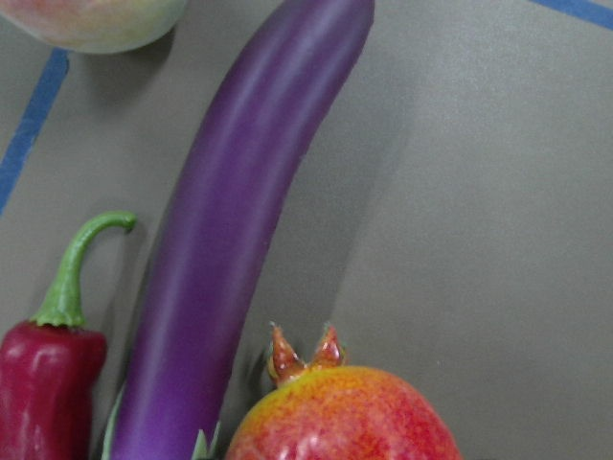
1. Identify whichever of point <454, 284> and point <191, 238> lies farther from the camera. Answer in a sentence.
Of the pair point <454, 284> and point <191, 238>, the one farther out is point <454, 284>.
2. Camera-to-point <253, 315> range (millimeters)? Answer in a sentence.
Relative to the camera, point <253, 315> sits at a depth of 188 millimeters.
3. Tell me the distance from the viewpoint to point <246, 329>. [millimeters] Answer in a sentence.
By my estimate, point <246, 329> is 187 millimeters from the camera.
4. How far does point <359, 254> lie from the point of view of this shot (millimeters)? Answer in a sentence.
The depth of point <359, 254> is 192 millimeters.
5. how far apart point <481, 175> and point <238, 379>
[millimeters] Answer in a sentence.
From point <481, 175> to point <238, 379> it is 138 millimeters.
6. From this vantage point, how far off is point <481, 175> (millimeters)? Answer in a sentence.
From the viewpoint of this photo, point <481, 175> is 197 millimeters away.
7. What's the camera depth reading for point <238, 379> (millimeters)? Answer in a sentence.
In camera coordinates, point <238, 379> has a depth of 185 millimeters.
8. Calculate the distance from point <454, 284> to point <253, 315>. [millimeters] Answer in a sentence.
The distance separating point <454, 284> and point <253, 315> is roughly 88 millimeters.
